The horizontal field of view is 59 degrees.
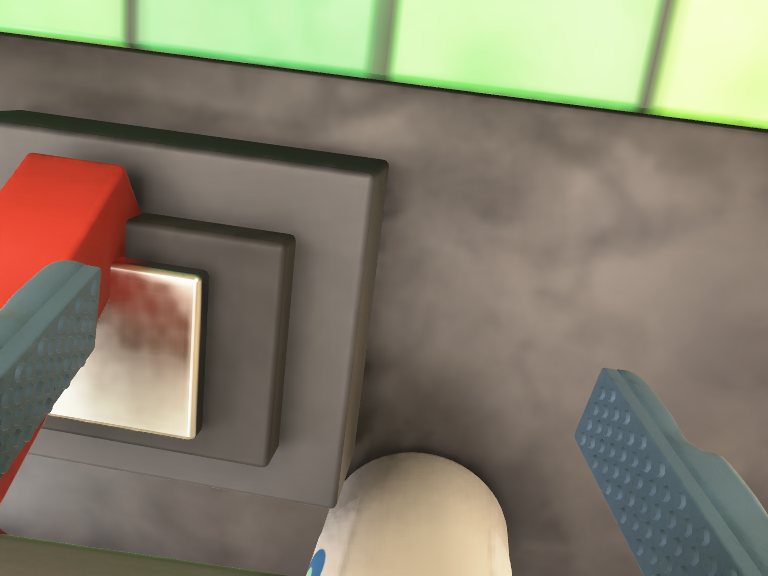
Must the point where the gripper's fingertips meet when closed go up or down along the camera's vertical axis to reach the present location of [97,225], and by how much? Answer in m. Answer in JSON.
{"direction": "up", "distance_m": 0.031}

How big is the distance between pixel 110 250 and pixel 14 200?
0.084 feet

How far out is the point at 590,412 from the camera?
15.6cm

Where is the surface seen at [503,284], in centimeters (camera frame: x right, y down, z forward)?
(4.1, -0.1, 23.1)

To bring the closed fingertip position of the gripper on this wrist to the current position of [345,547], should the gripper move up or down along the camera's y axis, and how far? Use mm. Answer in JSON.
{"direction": "down", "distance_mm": 62}

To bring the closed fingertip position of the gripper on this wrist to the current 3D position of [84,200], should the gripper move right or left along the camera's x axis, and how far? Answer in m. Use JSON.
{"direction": "left", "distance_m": 0.069}

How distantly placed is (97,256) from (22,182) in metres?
0.028

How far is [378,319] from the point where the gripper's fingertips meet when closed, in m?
0.089

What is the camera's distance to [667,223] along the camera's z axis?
0.219 m

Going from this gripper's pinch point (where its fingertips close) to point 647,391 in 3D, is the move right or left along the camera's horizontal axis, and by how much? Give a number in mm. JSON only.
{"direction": "right", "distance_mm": 64}

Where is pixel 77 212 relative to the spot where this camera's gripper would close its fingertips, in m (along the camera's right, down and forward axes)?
(-0.070, -0.034, 0.018)

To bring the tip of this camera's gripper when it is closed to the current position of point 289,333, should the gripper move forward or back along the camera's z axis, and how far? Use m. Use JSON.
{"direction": "forward", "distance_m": 0.053}

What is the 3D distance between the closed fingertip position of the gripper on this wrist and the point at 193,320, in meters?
0.055

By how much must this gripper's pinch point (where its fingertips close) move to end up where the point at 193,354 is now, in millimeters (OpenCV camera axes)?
(-46, 3, 34)

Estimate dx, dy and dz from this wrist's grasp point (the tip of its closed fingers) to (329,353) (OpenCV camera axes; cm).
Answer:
(-1.0, 0.4, 5.3)

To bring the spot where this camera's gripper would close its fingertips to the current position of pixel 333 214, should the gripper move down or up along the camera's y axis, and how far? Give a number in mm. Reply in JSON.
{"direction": "up", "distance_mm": 36}

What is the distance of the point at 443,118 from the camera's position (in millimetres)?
218

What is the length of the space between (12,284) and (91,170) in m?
0.039

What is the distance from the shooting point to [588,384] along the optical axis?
237mm

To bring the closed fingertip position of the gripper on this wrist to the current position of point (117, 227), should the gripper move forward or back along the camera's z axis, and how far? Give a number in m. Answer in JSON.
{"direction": "forward", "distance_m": 0.030}
